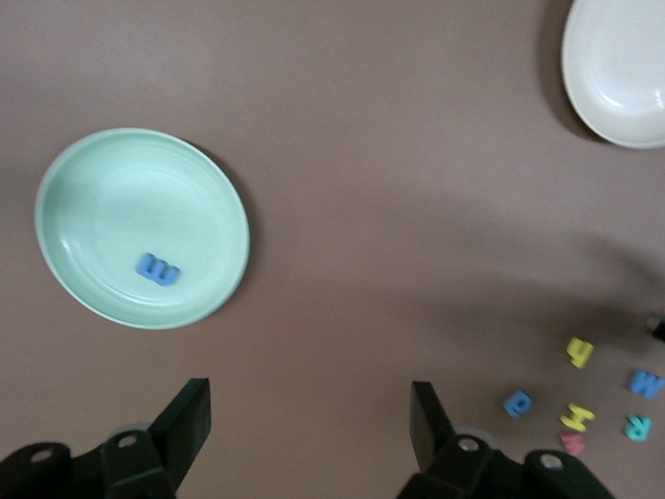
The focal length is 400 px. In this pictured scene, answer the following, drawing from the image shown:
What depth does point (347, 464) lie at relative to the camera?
0.520m

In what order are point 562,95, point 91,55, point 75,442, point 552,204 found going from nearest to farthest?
1. point 91,55
2. point 562,95
3. point 552,204
4. point 75,442

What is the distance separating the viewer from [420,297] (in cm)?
46.3

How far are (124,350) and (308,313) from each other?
211 millimetres

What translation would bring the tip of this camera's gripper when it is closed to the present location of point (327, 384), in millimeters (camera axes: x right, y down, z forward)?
(1, 94, 320)

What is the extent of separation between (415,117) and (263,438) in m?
0.415

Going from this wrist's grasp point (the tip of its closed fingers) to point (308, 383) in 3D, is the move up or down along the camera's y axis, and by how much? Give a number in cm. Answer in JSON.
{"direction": "down", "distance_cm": 9.2}

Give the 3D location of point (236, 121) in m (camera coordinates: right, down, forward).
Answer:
(-0.097, -0.130, 0.394)

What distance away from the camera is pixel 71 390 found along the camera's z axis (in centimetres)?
45.9

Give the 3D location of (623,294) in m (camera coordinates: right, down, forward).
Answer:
(0.351, 0.050, 0.486)

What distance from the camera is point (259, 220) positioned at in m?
0.423

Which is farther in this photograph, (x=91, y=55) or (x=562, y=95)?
(x=562, y=95)

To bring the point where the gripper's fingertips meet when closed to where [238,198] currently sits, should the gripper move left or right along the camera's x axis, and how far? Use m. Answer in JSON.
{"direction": "left", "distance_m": 0.083}

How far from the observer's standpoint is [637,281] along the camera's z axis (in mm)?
483

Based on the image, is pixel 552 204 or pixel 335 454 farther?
pixel 335 454

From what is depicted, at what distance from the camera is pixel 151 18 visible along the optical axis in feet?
1.193

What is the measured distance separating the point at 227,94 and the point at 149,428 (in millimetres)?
341

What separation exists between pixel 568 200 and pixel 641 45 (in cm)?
16.1

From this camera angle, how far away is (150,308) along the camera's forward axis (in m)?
0.427

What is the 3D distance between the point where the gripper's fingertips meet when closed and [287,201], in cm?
28.4

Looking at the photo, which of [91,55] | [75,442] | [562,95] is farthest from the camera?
[75,442]

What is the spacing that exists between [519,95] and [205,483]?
1.926 feet

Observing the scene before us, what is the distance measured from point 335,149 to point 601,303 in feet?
1.221

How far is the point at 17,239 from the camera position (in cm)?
40.8

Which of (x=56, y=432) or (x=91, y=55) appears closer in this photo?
(x=91, y=55)

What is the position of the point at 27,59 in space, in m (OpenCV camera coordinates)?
(-0.281, -0.177, 0.365)

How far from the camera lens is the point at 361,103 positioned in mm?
399
